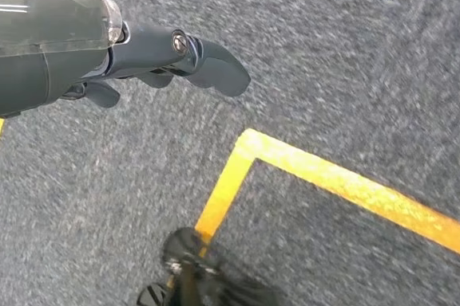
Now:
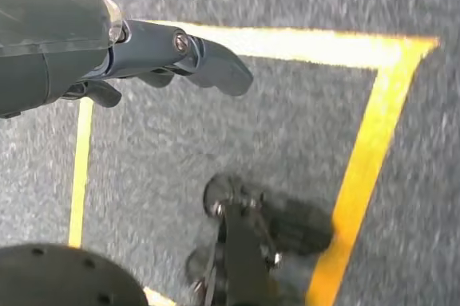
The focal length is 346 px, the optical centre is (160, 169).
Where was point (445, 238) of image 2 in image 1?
out of view
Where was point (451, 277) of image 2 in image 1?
out of view
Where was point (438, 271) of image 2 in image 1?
out of view
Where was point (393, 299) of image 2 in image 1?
out of view
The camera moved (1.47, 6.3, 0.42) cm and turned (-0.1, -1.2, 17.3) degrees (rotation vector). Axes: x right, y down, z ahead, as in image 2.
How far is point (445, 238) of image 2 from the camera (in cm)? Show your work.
In image 1: out of view, so can't triangulate
Estimated depth ~ 21.1 cm
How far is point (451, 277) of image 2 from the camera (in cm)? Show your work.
In image 1: out of view, so can't triangulate
Estimated depth ~ 21.1 cm
